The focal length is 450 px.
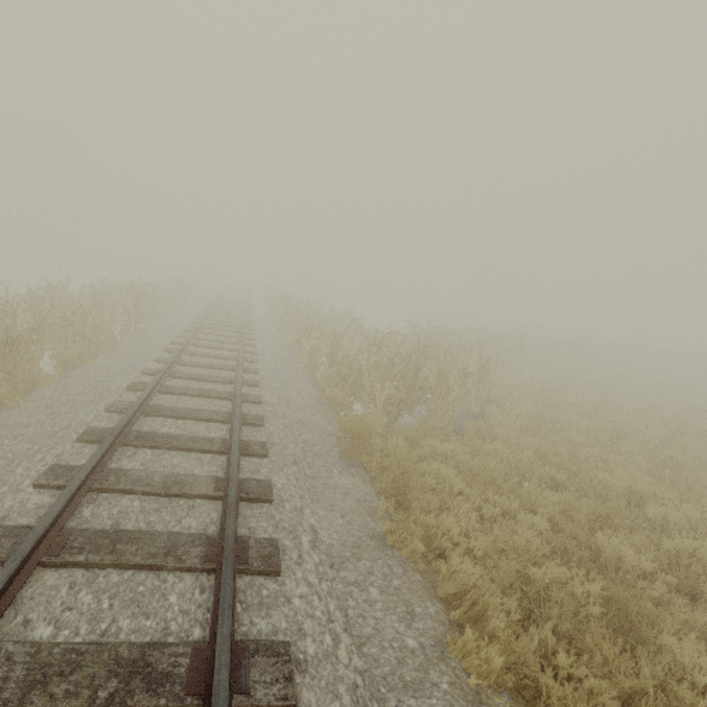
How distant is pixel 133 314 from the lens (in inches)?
570

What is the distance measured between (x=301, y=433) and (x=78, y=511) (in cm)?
409

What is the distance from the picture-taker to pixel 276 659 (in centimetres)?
314

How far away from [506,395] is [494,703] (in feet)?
40.8

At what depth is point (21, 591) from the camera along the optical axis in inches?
129

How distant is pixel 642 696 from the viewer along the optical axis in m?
4.42

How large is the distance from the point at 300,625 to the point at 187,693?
0.98 m

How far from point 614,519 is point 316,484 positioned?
13.6ft

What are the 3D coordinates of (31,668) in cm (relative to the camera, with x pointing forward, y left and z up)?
(270, 193, -187)

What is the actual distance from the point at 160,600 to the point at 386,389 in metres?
7.34

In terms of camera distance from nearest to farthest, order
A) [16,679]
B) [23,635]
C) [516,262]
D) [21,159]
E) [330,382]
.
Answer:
[16,679] < [23,635] < [330,382] < [21,159] < [516,262]

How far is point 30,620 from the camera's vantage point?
10.1 ft

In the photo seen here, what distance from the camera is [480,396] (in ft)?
45.7

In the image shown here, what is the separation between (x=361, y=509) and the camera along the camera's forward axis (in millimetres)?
5787

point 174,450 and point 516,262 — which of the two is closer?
point 174,450

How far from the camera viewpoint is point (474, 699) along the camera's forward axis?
3.49m

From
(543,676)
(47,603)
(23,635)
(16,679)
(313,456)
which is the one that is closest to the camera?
(16,679)

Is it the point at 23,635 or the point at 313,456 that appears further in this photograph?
the point at 313,456

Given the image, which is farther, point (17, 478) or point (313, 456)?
point (313, 456)

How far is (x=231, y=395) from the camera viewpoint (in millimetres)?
8730

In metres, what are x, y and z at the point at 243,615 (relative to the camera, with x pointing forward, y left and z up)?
(3.52, 0.85, -1.99)
